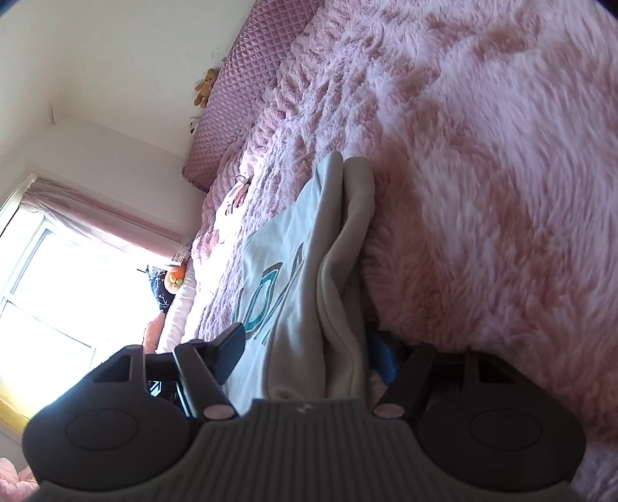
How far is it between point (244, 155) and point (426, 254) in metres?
1.62

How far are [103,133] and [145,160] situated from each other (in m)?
0.59

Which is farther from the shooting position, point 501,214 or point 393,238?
point 393,238

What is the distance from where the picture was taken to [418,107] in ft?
0.51

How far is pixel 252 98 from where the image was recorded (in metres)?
1.64

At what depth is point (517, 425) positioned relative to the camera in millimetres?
45

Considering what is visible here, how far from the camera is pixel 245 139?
1774mm

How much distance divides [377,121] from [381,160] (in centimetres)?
5.3

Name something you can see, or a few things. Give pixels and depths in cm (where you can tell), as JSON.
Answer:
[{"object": "bright window", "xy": [46, 301]}, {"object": "quilted headboard", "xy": [247, 89], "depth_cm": 160.4}, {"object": "blanket", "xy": [483, 174], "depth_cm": 9.4}]

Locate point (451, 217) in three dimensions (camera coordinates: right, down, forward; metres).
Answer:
(0.058, -0.017, 0.104)

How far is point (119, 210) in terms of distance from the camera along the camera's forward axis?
1.80 meters

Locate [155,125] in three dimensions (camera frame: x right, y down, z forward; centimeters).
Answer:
(-131.2, -119.6, 212.4)

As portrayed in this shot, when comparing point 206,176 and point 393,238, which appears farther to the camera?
point 206,176

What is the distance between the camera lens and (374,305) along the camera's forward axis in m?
0.13

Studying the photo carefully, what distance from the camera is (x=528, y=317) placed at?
6.2 cm

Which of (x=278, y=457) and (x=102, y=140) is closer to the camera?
(x=278, y=457)

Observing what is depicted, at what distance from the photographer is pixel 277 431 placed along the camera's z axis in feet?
0.18

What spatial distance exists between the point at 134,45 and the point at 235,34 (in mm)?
845
